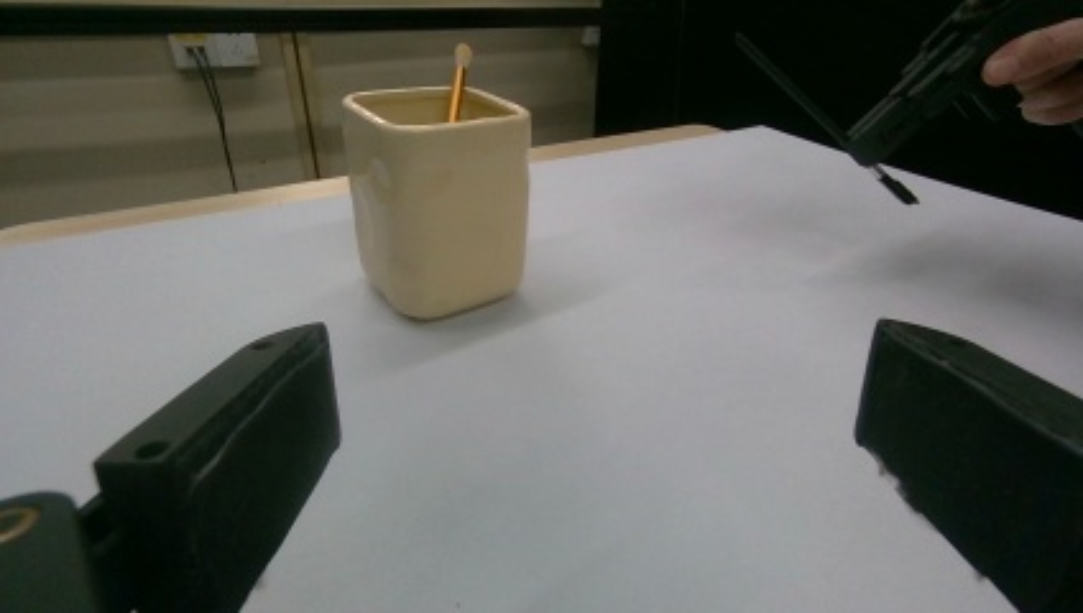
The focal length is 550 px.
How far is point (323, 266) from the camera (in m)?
0.359
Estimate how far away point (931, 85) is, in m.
0.327
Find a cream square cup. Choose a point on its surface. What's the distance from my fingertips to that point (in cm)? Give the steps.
Where the fingertips would meet: at (593, 338), depth ≈ 11.2 cm
Cream square cup: at (438, 172), depth ≈ 26.4 cm
Forward = object depth - fingertip depth = 26.4 - 11.2 = 15.2 cm
Right of the fingertips ≈ -6.0 cm
Down from the fingertips ≈ -7.0 cm
Distance = √(forward² + right² + down²) = √(15.2² + (-6.0)² + (-7.0)²) = 17.8 cm
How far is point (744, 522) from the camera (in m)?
0.212
